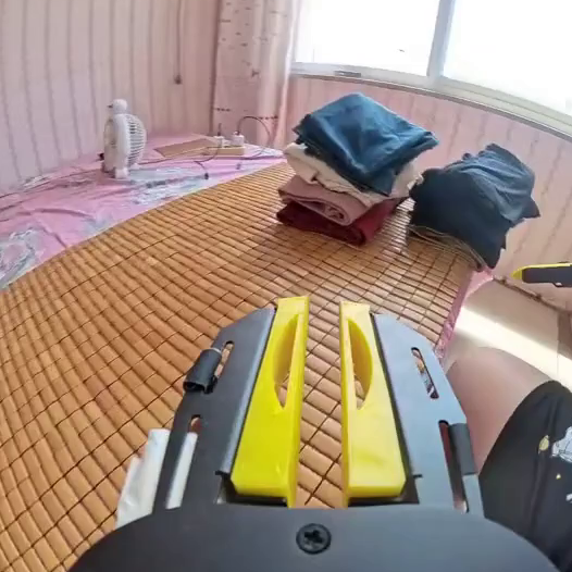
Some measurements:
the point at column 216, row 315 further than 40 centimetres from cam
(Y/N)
Y
